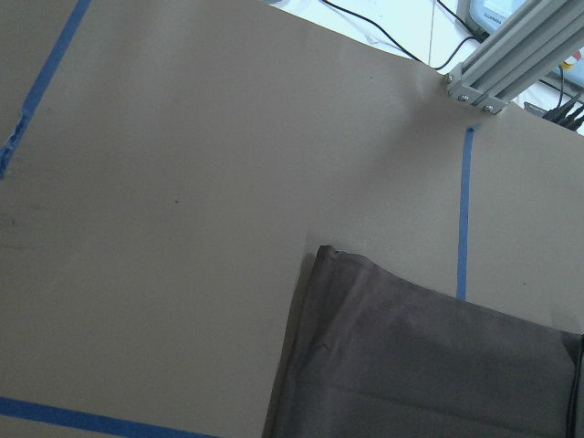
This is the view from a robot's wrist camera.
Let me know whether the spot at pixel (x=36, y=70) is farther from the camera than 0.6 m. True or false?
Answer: False
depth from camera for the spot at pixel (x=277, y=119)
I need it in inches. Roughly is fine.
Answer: 16
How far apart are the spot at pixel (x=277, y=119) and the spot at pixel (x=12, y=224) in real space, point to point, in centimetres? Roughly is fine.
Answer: 23
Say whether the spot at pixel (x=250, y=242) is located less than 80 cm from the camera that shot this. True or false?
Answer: True
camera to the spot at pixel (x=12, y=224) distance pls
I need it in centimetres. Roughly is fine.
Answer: 30
